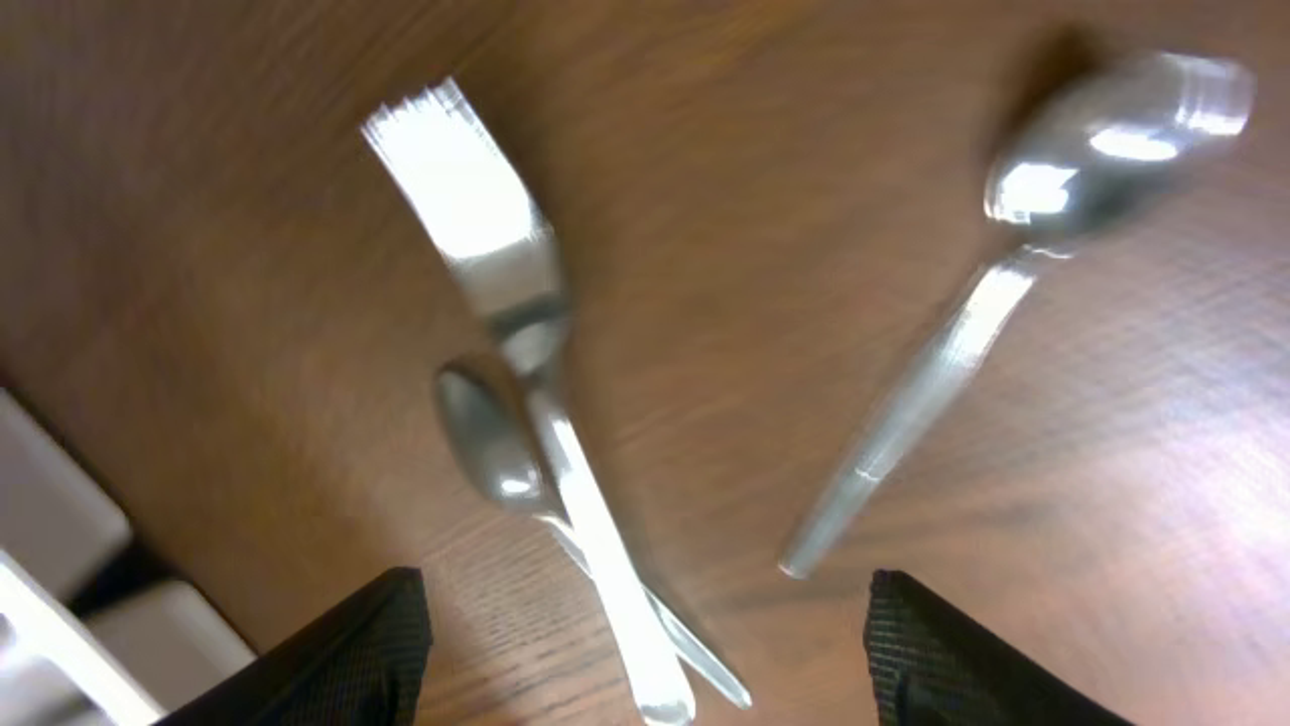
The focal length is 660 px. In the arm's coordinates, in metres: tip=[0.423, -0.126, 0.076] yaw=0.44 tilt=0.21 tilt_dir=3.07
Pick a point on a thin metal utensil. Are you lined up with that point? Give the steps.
Thin metal utensil: at (458, 182)
Going straight down, the gripper lands at: (697, 397)
Offset right in the image ≈ -0.061 m
Offset up in the image ≈ 0.053 m
Image right, in the arm's axes = (cos(yaw), sin(yaw)) = (cos(0.44), sin(0.44)) = (0.905, 0.426)
Image up, in the arm's axes = (-sin(yaw), cos(yaw)) = (-0.426, 0.905)
Move = offset right × image right + offset up × image up = -0.061 × (0.905, 0.426) + 0.053 × (-0.426, 0.905) = (-0.078, 0.022) m
New position = tip + move = (0.423, -0.126) + (-0.078, 0.022) = (0.345, -0.104) m
Distance to move = √((-0.078)² + 0.022²) = 0.081 m
Lined up (within 0.02 m)? 0.081 ≥ 0.02, so no
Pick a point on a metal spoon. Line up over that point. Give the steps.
Metal spoon: at (1149, 117)
Going straight down, the gripper lands at: (697, 397)
Offset right in the image ≈ 0.090 m
Offset up in the image ≈ 0.069 m
Image right, in the arm's axes = (cos(yaw), sin(yaw)) = (cos(0.44), sin(0.44)) = (0.905, 0.426)
Image up, in the arm's axes = (-sin(yaw), cos(yaw)) = (-0.426, 0.905)
Move = offset right × image right + offset up × image up = 0.090 × (0.905, 0.426) + 0.069 × (-0.426, 0.905) = (0.052, 0.101) m
New position = tip + move = (0.423, -0.126) + (0.052, 0.101) = (0.475, -0.025) m
Distance to move = √(0.052² + 0.101²) = 0.114 m
Lined up already (within 0.02 m)? 0.114 ≥ 0.02, so no
